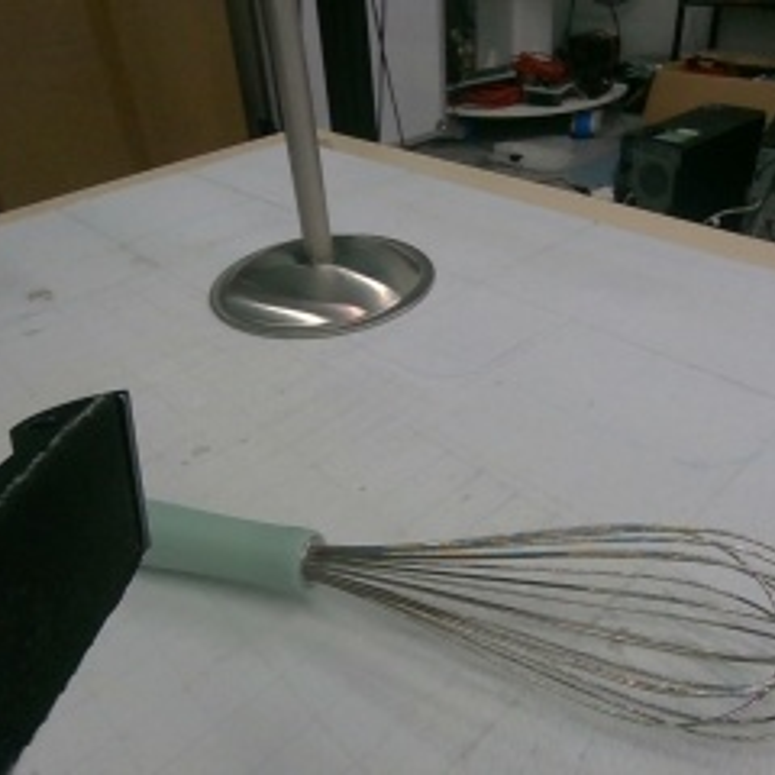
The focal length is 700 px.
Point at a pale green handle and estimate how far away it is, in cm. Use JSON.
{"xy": [221, 547], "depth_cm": 24.7}
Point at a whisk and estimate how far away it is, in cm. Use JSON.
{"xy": [670, 621], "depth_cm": 23.1}
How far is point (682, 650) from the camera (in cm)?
22.0
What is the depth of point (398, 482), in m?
0.300
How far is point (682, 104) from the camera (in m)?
2.615
